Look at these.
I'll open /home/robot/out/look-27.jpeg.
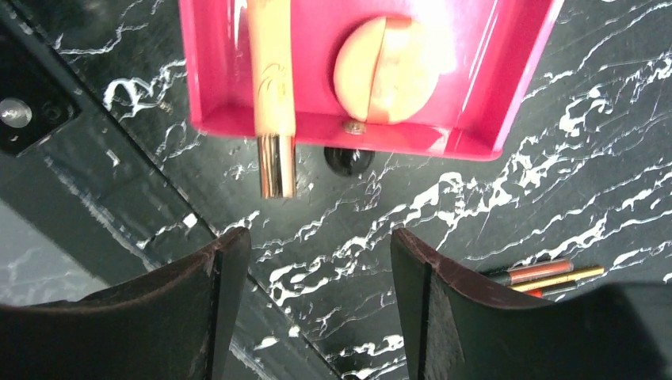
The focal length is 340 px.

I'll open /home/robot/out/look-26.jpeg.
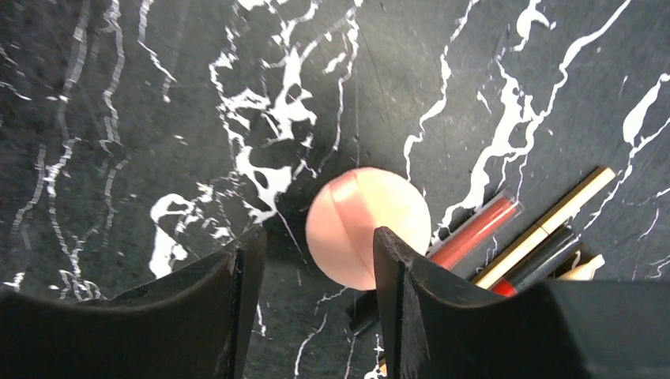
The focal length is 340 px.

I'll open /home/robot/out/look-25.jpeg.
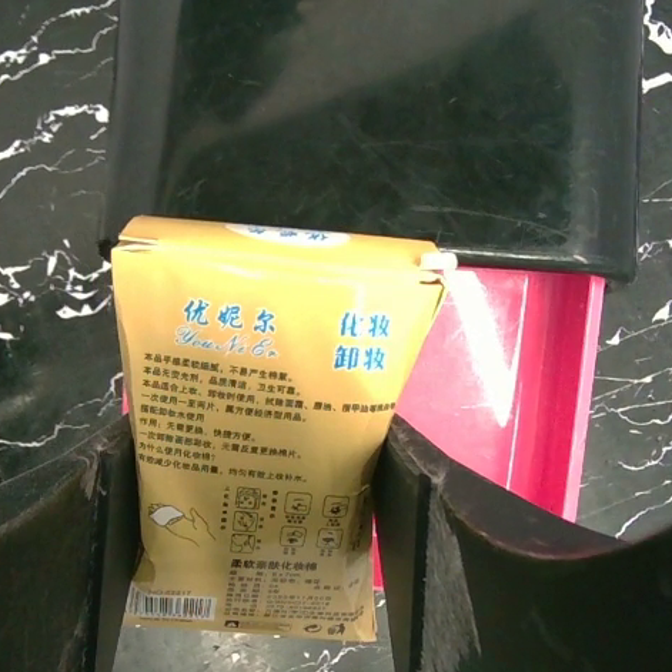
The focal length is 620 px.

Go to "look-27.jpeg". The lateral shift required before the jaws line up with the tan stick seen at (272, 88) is 2.0 cm left.
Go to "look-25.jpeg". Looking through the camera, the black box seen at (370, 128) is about 20.4 cm away.
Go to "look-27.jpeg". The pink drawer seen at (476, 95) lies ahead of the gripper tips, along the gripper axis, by 9.5 cm.
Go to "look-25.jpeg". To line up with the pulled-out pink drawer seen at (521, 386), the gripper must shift right.
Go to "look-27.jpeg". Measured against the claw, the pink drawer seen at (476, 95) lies right.
